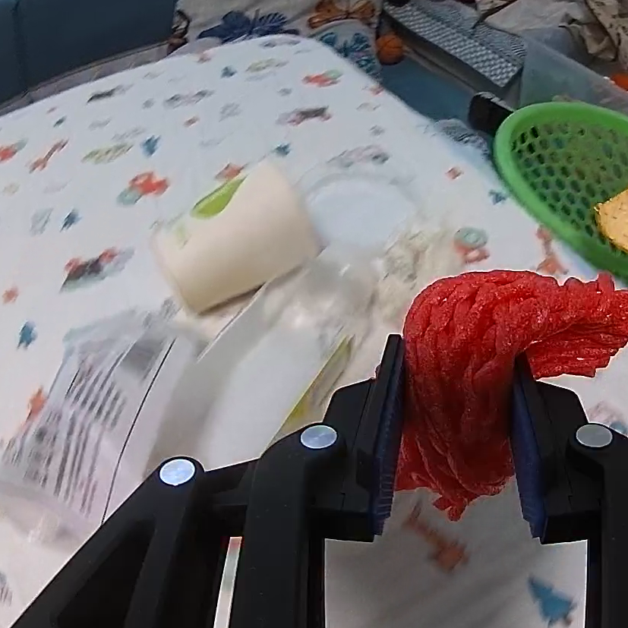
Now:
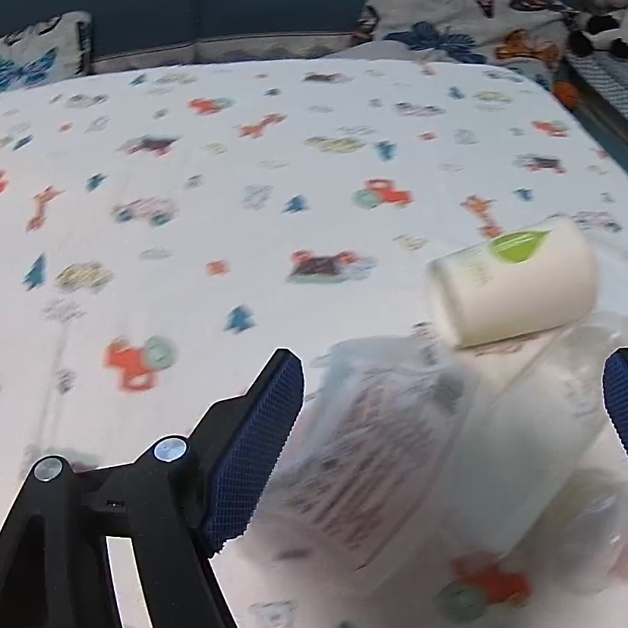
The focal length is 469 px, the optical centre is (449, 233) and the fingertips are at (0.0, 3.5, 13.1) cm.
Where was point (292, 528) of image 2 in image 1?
[40, 500]
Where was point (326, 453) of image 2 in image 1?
[39, 426]
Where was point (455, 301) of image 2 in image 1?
[167, 268]
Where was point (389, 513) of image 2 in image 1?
[101, 476]
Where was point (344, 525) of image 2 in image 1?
[75, 493]
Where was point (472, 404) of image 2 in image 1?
[166, 362]
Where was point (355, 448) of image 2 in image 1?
[57, 417]
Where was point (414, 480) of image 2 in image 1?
[110, 439]
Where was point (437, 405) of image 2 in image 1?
[132, 368]
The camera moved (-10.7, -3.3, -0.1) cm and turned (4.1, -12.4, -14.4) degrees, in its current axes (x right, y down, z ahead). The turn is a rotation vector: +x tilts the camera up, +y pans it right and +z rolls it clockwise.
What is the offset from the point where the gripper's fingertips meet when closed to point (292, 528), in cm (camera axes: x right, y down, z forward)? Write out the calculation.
Same point in image 1: (40, 500)
Lens distortion: too large to triangulate
Depth ~ 14.2 cm
Right of the camera ~ -5.8 cm
Down from the camera ~ 11.0 cm
From the fingertips = (right, down, depth) - fingertips = (-5.8, 11.0, 14.2) - (0.0, 3.5, 13.1) = (-5.8, 7.5, 1.1) cm
Would the fingertips close on that exact spot? no
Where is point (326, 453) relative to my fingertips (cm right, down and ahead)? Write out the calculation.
Same point in image 1: (39, 426)
Lens distortion: too large to triangulate
Depth ~ 15.2 cm
Right of the camera ~ -4.5 cm
Down from the camera ~ 8.0 cm
From the fingertips = (right, down, depth) - fingertips = (-4.5, 8.0, 15.2) - (0.0, 3.5, 13.1) = (-4.5, 4.5, 2.1) cm
Would the fingertips close on that exact spot? no
